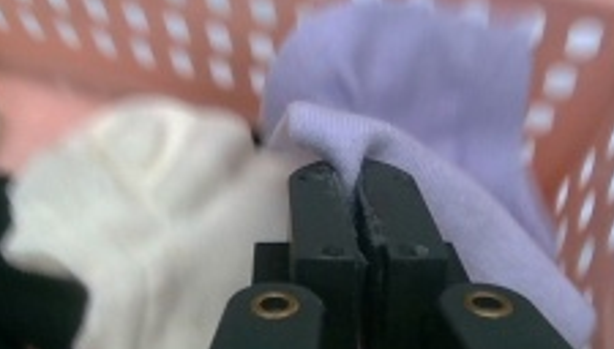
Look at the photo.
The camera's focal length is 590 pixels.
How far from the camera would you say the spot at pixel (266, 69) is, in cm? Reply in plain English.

The estimated depth of the spot at pixel (266, 69) from the camera is 19.7 centimetres.

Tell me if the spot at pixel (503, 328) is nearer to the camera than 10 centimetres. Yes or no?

Yes.

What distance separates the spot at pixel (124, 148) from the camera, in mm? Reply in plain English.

The spot at pixel (124, 148) sits 179 millimetres from the camera.

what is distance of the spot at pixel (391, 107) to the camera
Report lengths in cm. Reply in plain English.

In camera coordinates, the spot at pixel (391, 107) has a depth of 14.6 centimetres.

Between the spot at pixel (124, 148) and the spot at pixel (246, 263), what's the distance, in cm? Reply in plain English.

Between the spot at pixel (124, 148) and the spot at pixel (246, 263), the distance is 5.3 centimetres.

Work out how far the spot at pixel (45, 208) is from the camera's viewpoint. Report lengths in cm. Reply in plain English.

From where the picture was taken, the spot at pixel (45, 208) is about 15.8 centimetres away.

